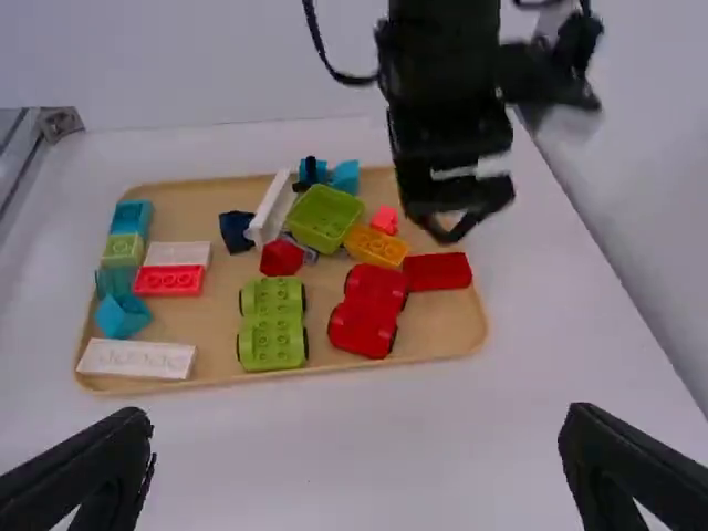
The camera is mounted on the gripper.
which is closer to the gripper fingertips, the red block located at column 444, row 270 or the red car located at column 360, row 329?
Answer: red car
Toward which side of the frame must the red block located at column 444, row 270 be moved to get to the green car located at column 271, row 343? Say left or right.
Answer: left
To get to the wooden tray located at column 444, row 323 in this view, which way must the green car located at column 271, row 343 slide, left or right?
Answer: right
